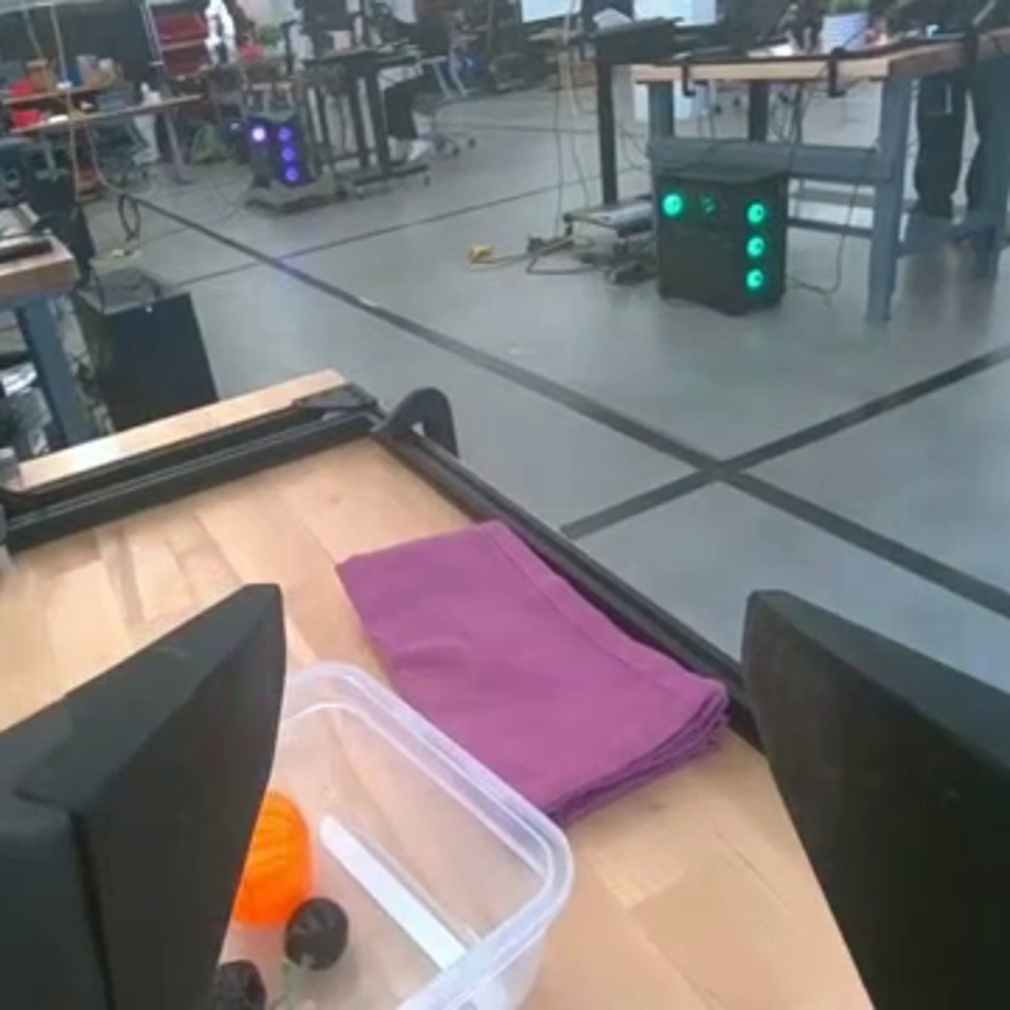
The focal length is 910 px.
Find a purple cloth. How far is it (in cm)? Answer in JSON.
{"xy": [565, 702], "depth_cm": 44.3}
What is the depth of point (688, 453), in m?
2.50
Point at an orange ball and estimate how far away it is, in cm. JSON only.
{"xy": [279, 859], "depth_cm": 35.2}
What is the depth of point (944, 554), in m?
1.94
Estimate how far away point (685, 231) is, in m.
3.40
